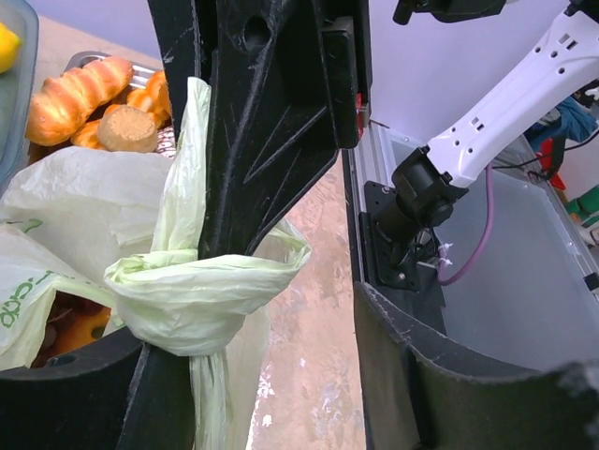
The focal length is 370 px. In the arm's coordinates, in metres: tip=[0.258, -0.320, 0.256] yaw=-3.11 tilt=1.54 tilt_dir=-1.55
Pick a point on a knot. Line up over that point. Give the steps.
Knot: pixel (188, 300)
Spot straight below the gripper: (197, 419)
Offset right in the picture ~ -0.037 m
Offset up in the picture ~ -0.037 m, ignoring height (the point only appears above the landing spot because of the viewpoint)
Picture right, in the arm's axes = (cos(yaw), sin(yaw)) = (cos(-3.11), sin(-3.11)) = (-1.000, -0.032)
Picture up, in the arm's axes = (-sin(yaw), cos(yaw)) = (0.032, -1.000)
Move = offset right * picture right + offset up * picture up = -0.037 * (-1.000, -0.032) + (-0.037) * (0.032, -1.000) = (0.036, 0.038) m
New position = tip + move = (0.258, -0.320) + (0.036, 0.038) = (0.294, -0.282) m
Length of the move = sqrt(0.036**2 + 0.038**2) = 0.052 m
Lined up to begin with (within 0.02 m)? 0.052 >= 0.02, so no
